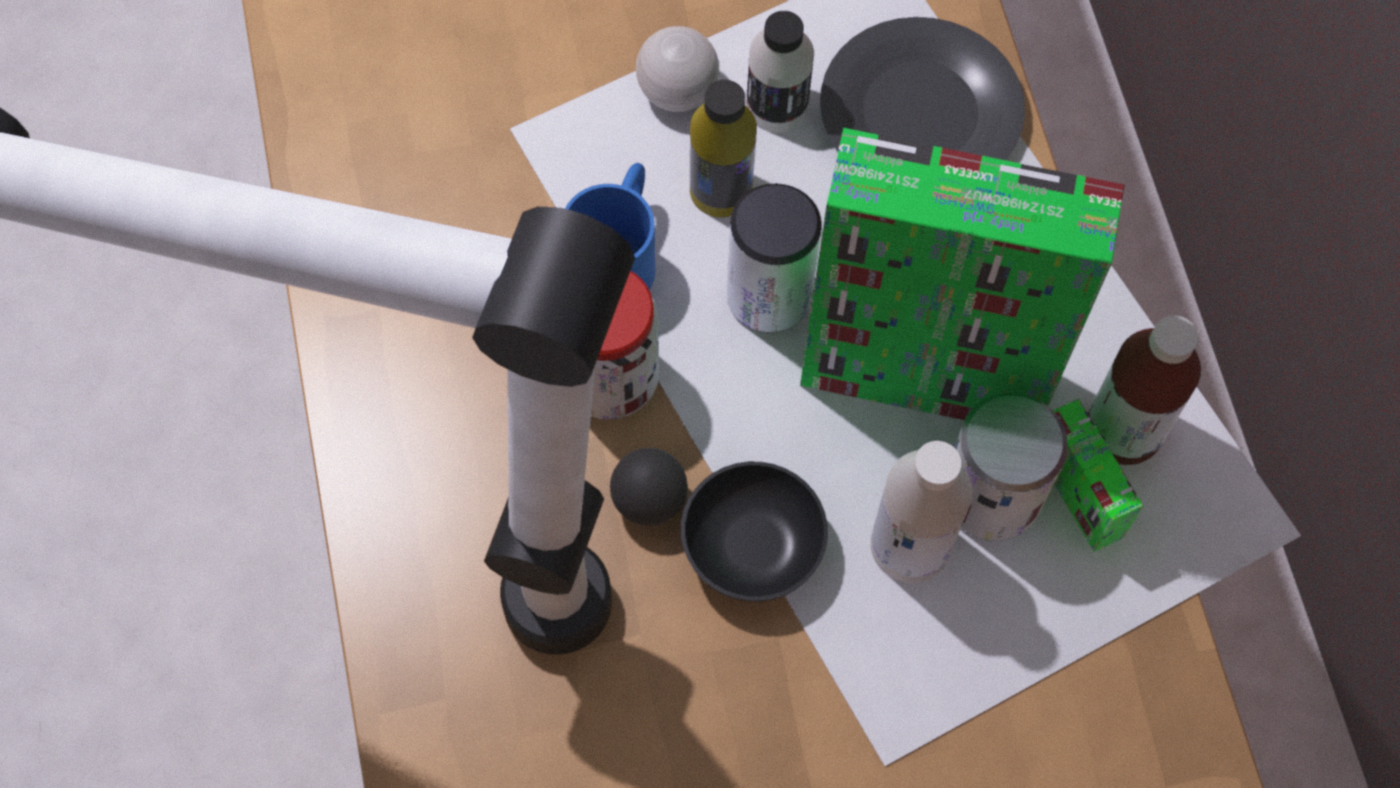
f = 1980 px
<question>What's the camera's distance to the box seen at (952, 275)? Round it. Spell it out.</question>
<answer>Four feet</answer>
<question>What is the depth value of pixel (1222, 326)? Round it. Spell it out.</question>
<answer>Seven feet</answer>
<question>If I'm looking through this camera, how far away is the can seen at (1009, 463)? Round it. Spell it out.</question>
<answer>Four feet</answer>
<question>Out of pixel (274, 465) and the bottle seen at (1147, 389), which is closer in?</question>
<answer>The bottle seen at (1147, 389)</answer>
